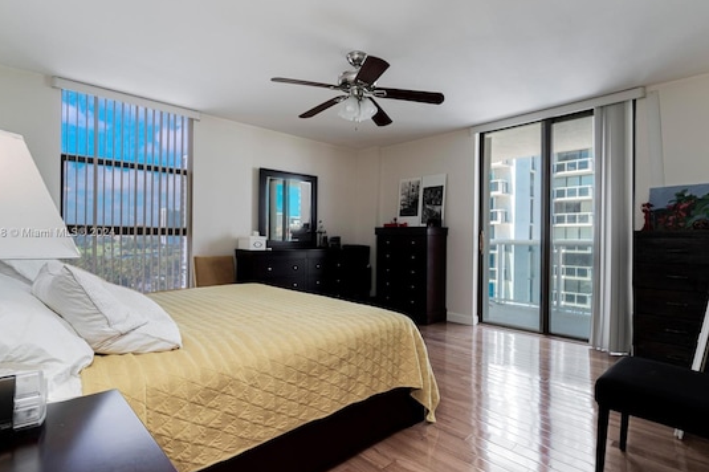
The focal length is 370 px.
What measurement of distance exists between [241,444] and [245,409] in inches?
5.1

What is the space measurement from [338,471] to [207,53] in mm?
2919

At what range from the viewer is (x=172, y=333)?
1542 millimetres

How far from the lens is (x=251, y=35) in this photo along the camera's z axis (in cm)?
254

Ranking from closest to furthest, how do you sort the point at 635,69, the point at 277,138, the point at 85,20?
the point at 85,20 < the point at 635,69 < the point at 277,138

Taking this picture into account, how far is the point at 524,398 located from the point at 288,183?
380 centimetres

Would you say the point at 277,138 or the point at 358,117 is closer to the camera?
the point at 358,117

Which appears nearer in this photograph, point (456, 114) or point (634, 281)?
point (634, 281)

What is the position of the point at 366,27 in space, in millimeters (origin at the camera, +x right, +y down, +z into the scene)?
(83, -1367, 2389)

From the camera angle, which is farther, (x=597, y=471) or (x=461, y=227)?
(x=461, y=227)

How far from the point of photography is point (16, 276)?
199 cm

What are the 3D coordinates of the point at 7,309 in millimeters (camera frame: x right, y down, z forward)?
(-1061, 225, 1173)

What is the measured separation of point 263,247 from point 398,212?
2051 mm

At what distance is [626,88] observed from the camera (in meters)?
3.27

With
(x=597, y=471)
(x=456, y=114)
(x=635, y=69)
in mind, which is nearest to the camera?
(x=597, y=471)

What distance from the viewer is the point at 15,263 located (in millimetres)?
2104

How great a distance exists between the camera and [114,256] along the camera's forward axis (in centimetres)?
377

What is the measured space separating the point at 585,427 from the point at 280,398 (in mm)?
1807

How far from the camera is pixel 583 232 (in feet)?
12.7

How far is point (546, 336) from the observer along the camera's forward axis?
4.02m

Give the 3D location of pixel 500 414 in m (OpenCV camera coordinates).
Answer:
(0.92, 1.12, 2.27)

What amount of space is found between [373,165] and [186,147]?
2.69m

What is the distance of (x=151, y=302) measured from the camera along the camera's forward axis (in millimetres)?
1758
